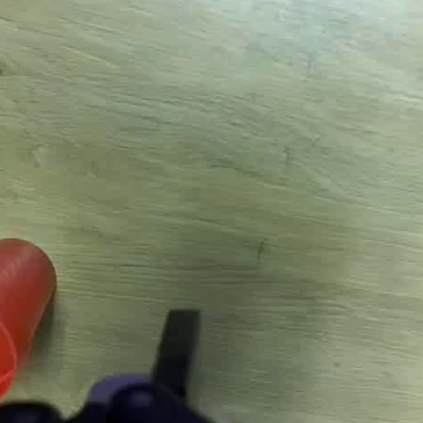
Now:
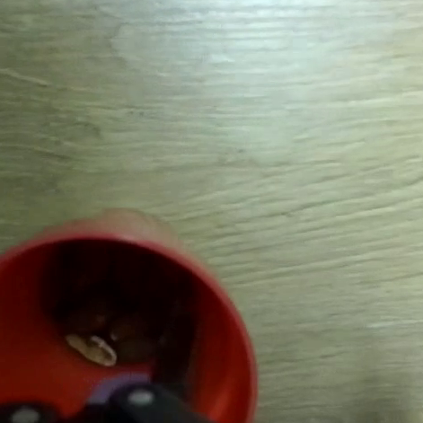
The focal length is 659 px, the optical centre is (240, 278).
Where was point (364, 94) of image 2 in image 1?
[169, 215]
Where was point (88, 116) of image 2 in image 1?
[12, 187]
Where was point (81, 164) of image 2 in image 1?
[4, 210]
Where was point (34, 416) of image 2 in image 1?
on the gripper
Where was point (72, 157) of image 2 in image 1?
out of view
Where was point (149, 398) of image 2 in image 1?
on the gripper
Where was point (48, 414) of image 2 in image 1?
on the gripper
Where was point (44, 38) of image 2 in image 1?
out of view
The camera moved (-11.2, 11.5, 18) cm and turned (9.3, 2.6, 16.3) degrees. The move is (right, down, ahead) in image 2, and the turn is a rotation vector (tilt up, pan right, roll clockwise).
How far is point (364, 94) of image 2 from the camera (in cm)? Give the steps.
Same point in image 1: (169, 215)
Lens distortion: small
Corrected for the turn = (169, 215) rotated by (-9.3, -2.6, -16.3) degrees = (139, 348)
Shift in y = 348 - 94 = 254 px
Pixels from centre = 348 - 278 = 70 px
Depth = (focal length × move down - pixels from centre × move ahead) / shift = (659 × 11.5 - 70 × 18) / 254 = (7578.5 - 1260) / 254 = 6318.5 / 254 = 24.9 cm
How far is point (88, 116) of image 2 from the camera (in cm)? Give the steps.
Same point in image 1: (12, 187)
Lens distortion: small
Corrected for the turn = (12, 187) rotated by (-9.3, -2.6, -16.3) degrees = (-23, 365)
Shift in y = 365 - 116 = 249 px
Pixels from centre = 365 - 278 = 87 px
Depth = (focal length × move down - pixels from centre × move ahead) / shift = (659 × 11.5 - 87 × 18) / 249 = (7578.5 - 1566) / 249 = 6012.5 / 249 = 24.1 cm
